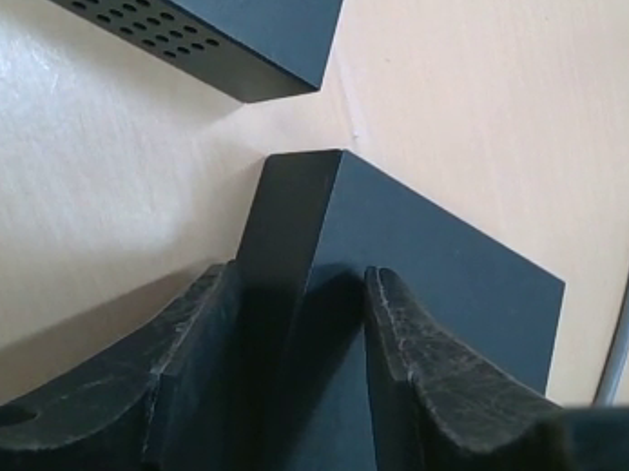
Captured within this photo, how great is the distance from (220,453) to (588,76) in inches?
8.27

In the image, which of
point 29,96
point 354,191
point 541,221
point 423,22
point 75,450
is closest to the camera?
point 75,450

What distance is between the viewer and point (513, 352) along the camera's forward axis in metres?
0.189

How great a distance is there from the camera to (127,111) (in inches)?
5.45

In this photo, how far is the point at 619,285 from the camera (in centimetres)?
28.7

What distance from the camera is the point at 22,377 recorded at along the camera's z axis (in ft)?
0.416

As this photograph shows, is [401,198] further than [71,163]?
Yes

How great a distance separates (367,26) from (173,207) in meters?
0.074

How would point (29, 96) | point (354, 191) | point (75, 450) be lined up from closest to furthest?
point (75, 450)
point (29, 96)
point (354, 191)

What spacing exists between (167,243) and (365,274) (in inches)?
1.61

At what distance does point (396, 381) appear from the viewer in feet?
0.283

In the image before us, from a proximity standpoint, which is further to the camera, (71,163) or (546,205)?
(546,205)

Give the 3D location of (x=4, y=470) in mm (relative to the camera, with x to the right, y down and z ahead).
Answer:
(-19, 15, 45)

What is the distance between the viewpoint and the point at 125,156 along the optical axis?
5.45 inches

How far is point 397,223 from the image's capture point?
0.514 ft

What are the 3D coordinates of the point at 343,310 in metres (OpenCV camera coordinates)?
(0.006, 0.015, 0.147)

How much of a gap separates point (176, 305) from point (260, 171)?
0.051 meters

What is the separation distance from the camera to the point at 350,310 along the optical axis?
148mm

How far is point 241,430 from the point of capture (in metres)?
0.139

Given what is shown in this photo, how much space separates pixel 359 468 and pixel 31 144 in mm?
92

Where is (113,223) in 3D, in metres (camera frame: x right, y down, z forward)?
(-0.039, -0.002, 0.137)

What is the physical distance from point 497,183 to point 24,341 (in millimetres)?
152

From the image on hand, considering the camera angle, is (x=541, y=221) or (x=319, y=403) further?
(x=541, y=221)
